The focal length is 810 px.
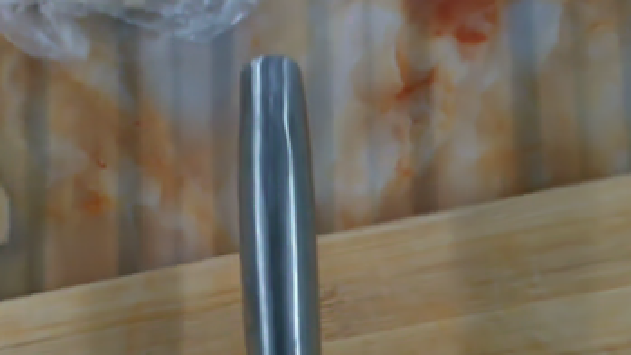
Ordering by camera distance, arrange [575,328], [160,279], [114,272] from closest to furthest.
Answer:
1. [575,328]
2. [160,279]
3. [114,272]

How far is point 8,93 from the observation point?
352mm

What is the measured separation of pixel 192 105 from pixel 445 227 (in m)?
0.117

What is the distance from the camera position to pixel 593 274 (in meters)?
0.289

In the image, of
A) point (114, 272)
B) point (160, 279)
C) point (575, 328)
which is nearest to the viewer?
point (575, 328)

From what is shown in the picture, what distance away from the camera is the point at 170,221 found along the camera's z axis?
1.091ft

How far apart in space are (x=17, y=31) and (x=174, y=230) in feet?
0.348

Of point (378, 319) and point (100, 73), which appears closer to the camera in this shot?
point (378, 319)

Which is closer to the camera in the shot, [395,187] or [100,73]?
[395,187]

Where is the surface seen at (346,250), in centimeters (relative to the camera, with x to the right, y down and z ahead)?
(1.1, 2.7, 30.2)

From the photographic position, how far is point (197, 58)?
1.128ft

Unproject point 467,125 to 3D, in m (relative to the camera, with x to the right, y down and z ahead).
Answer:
(0.059, -0.020, 0.324)

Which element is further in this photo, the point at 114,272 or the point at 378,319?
the point at 114,272

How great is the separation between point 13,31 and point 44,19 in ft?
0.054

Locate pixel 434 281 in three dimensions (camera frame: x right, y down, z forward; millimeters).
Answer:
(43, 38, 296)

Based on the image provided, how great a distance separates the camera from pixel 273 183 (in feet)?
0.526

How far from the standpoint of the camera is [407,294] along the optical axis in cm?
29.6

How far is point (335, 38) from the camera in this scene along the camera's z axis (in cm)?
33.8

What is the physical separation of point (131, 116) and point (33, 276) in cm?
7.8

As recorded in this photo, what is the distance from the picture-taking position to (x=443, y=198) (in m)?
0.320

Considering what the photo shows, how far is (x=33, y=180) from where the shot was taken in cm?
34.3

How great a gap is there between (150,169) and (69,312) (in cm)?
6.7
